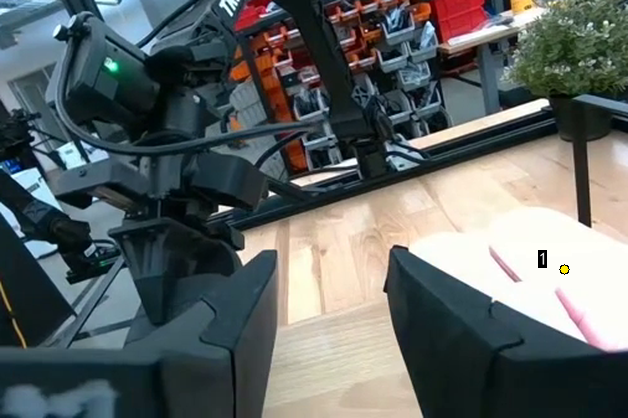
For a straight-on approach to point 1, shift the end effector 177 millimetres to the right and 88 millimetres down.
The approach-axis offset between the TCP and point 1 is 144 millimetres.
